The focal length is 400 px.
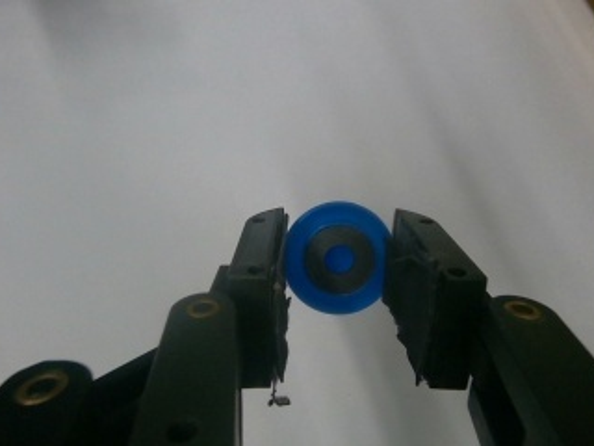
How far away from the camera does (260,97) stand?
9.01 inches

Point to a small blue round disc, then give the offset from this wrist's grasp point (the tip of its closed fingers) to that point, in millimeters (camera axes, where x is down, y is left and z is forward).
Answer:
(336,257), offset (1, 1, -27)

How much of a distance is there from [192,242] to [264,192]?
0.151ft

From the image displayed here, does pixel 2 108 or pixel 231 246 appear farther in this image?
pixel 2 108

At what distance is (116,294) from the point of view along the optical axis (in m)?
0.206

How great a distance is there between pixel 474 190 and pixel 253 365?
17.5 centimetres

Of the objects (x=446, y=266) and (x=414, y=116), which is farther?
(x=414, y=116)

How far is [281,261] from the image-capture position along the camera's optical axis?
0.285ft

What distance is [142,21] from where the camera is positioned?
0.799 feet

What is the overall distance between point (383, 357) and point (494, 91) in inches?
6.23

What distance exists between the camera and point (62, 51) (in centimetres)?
24.0

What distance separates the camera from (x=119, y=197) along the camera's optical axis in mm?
218

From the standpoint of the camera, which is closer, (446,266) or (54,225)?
(446,266)

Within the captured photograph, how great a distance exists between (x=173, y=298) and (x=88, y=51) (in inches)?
6.22

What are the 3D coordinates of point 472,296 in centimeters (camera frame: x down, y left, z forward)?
(1.3, -3.2, 7.2)

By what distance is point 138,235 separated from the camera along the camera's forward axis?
213 millimetres

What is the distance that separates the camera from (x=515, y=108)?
223 mm

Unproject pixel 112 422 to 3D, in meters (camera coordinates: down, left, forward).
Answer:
(0.030, 0.028, 0.061)
